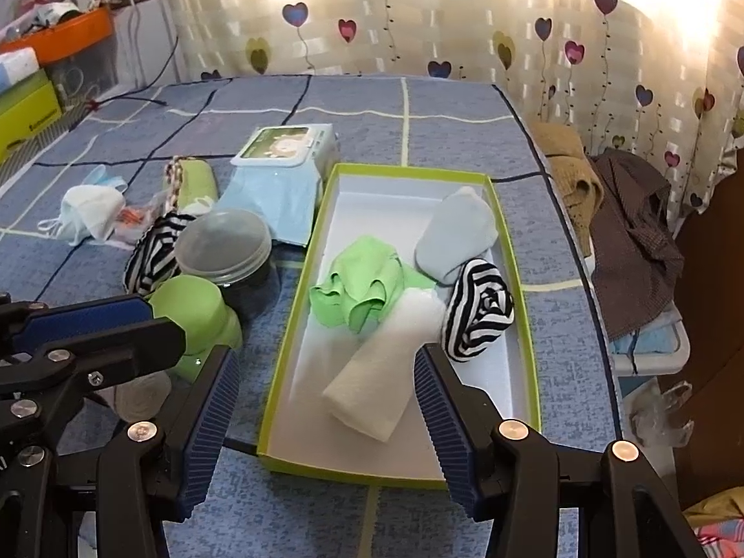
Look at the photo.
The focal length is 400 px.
What does the grey sock measure across?

I'd say 5.1 cm.

depth of the green-rimmed box

Depth: 25.5 cm.

Distance of the striped sock roll @ x=477, y=308 relative to the grey sock @ x=454, y=224?

Around 7.3 cm, point to point.

If you measured from the camera, would the white rolled cloth or the grey sock be closer?

The white rolled cloth is nearer.

